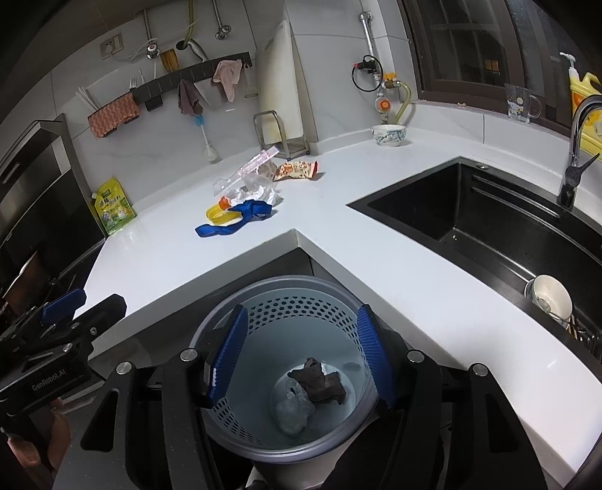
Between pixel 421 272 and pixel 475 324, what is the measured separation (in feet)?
0.275

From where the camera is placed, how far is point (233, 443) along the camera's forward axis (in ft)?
0.604

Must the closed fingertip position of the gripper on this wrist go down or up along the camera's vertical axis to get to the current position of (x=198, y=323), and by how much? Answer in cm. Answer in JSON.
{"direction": "down", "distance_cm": 7.4}

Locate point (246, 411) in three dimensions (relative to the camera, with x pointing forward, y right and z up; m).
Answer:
(0.343, -0.101, -0.277)

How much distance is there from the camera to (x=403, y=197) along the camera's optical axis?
0.401m

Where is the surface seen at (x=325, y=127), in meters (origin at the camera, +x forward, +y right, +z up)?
(0.639, 0.072, 0.401)

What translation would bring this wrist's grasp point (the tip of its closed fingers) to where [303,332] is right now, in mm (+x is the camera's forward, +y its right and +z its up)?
(294, 1, -105)

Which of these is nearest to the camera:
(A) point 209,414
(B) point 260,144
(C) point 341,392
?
(A) point 209,414

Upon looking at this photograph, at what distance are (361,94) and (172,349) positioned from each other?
888mm

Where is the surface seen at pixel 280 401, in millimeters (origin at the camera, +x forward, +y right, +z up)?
(419, -45, -302)

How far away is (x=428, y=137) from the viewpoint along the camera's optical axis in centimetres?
60.6

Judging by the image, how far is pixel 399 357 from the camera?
0.249 ft

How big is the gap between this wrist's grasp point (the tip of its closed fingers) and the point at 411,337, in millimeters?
128

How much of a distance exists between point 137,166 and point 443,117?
1.026m

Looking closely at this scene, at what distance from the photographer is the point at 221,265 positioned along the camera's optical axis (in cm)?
31.7

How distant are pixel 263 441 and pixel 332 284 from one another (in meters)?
0.251

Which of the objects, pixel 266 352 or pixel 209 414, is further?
pixel 266 352

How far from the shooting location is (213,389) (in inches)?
2.57

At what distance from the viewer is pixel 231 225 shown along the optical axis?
38.2cm

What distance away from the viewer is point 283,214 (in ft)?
1.280

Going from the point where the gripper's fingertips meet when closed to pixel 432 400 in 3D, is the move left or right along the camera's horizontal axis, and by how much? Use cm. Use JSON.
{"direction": "right", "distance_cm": 3.8}

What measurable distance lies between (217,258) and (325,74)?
0.627m

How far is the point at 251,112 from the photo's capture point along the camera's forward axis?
0.724m

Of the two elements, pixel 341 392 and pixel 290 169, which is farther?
pixel 290 169

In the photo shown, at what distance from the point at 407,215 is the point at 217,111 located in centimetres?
71.0

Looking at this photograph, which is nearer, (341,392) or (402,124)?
(341,392)

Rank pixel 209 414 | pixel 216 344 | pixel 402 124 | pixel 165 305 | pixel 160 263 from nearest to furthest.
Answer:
pixel 216 344
pixel 209 414
pixel 165 305
pixel 160 263
pixel 402 124
